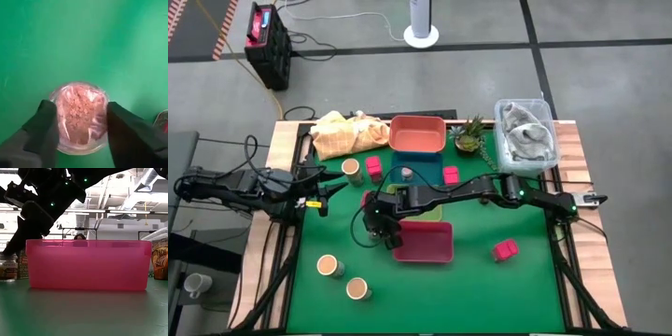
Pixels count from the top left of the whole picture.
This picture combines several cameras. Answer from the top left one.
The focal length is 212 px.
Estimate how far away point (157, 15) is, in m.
0.186
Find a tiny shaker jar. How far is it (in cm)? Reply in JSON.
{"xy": [78, 117], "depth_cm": 10.6}
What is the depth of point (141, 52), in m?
0.174
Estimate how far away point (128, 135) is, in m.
0.075
